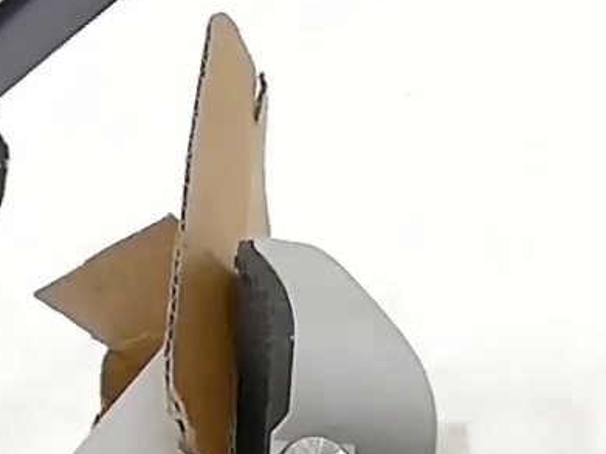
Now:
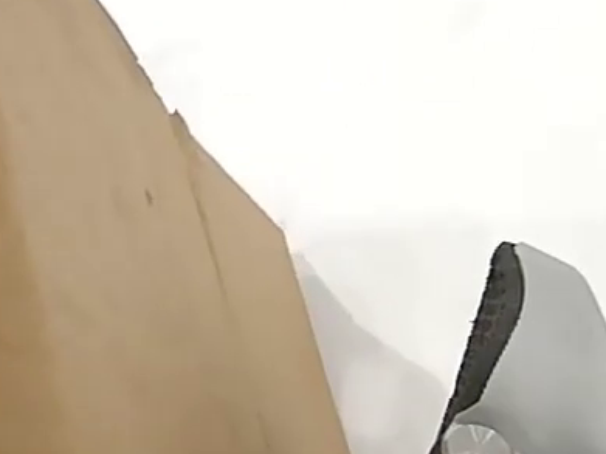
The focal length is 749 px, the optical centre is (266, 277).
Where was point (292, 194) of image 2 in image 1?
hidden
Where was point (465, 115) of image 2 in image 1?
[415, 261]
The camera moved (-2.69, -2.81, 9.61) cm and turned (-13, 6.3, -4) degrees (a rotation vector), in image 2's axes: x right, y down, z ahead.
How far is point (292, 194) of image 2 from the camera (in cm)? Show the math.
Same point in image 1: hidden, so can't triangulate
Depth by eye ≈ 22.9 cm
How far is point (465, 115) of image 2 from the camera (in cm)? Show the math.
Same point in image 1: (415, 261)
Lens distortion: small
With the camera's turn undone = (415, 261) rotated by (13, -6.3, 4) degrees = (341, 97)
Disparity in x = 341 − 465 = -124 px
Pixels from centre = 341 − 266 = 75 px
Depth = (focal length × move right − pixels from centre × move ahead) / disparity = (749 × (-2.69) − 75 × 9.61) / (-124) = (-2014.81 − 720.75) / (-124) = -2735.56 / (-124) = 22.1 cm
